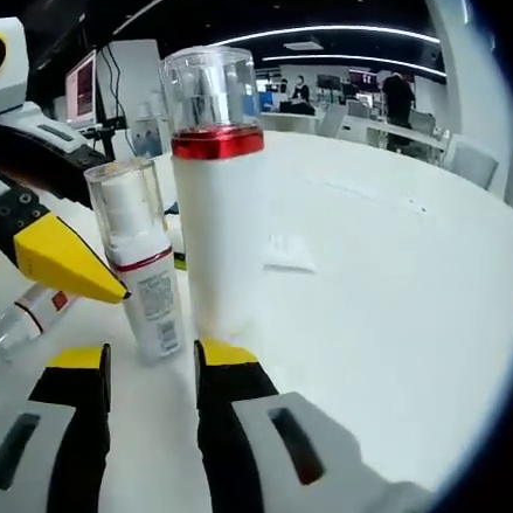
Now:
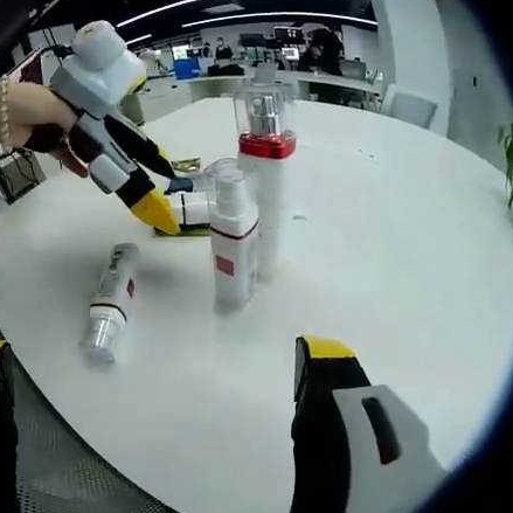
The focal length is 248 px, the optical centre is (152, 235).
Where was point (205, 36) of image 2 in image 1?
[284, 73]
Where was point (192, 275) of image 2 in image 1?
hidden
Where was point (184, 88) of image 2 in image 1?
hidden
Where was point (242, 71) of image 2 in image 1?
[313, 111]
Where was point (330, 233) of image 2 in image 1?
[339, 298]
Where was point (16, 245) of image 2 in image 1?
hidden
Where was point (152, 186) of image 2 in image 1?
moved
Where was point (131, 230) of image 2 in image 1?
hidden
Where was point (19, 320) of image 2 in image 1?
out of view
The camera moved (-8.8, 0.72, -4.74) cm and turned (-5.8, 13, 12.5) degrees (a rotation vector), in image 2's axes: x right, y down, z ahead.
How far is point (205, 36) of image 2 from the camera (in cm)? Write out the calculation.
Same point in image 1: (284, 73)
Lens distortion: too large to triangulate
Depth ≈ 420.9 cm
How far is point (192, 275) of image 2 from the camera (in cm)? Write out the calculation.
Same point in image 1: hidden, so can't triangulate
Depth ≈ 24.4 cm
